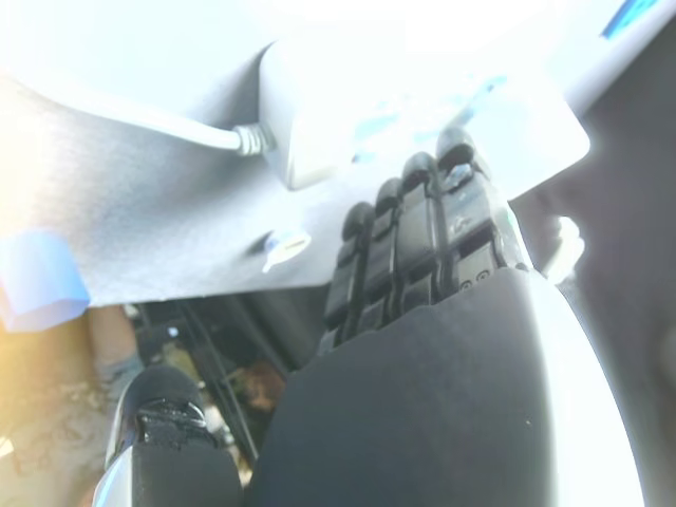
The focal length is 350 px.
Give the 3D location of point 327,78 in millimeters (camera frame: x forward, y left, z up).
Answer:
(130, 13, 71)

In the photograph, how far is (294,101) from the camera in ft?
0.414

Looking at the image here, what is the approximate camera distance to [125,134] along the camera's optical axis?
0.443 feet

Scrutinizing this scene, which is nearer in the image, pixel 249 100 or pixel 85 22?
pixel 85 22

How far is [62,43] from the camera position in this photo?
9.4cm

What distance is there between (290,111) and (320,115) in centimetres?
1.2

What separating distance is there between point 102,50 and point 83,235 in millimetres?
108

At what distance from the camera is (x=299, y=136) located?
0.139 meters

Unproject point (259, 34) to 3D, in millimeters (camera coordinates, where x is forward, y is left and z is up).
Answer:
(128, 38, 87)

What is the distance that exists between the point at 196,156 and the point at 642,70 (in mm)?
714

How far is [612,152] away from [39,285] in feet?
2.742

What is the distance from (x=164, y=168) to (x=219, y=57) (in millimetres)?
64

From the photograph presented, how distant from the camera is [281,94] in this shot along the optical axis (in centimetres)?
13.1

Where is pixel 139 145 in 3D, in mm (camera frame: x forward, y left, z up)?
(144, 92, 52)

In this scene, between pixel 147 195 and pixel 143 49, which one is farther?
pixel 147 195

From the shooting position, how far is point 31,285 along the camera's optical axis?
0.466ft

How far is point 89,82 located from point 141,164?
0.162ft

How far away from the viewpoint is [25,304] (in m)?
0.139

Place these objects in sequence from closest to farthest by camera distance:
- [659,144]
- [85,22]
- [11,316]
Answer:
1. [85,22]
2. [11,316]
3. [659,144]

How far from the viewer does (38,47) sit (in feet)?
0.297

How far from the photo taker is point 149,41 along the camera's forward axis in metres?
0.108

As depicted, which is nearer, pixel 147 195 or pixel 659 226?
pixel 147 195

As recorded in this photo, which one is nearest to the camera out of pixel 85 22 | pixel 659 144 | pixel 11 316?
pixel 85 22
